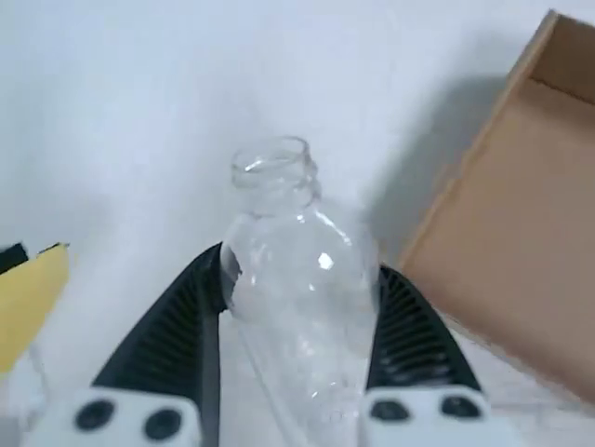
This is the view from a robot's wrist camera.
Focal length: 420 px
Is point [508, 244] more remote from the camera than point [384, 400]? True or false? True.
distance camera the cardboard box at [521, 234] 0.230 metres.
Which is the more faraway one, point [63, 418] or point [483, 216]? Point [483, 216].
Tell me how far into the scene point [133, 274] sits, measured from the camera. 0.253 metres.
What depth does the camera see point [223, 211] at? 0.256 metres.
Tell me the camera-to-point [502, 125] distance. 0.248 metres.
